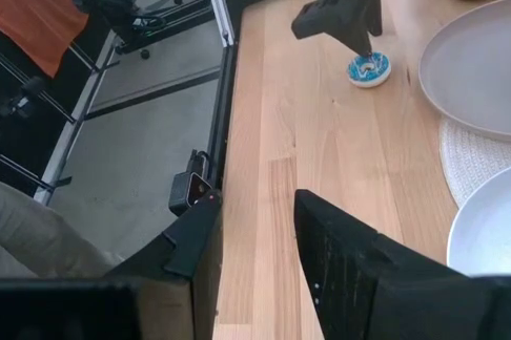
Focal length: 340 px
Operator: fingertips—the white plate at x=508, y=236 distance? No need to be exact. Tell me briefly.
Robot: Straight-line range from the fingertips to the white plate at x=508, y=236: 26 cm.
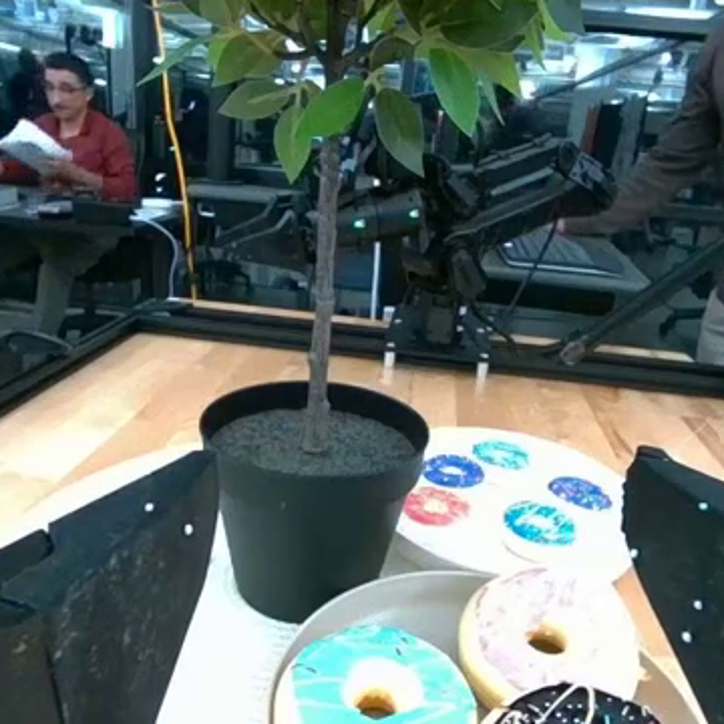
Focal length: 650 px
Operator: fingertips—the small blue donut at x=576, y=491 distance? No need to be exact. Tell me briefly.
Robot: Straight-line range from the fingertips to the small blue donut at x=576, y=491: 39 cm.
